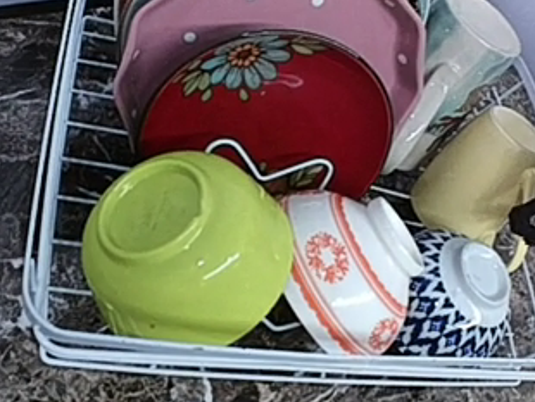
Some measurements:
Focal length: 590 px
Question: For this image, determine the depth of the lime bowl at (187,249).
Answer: It's 26.3 cm away.

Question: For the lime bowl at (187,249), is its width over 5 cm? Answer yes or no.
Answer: Yes.

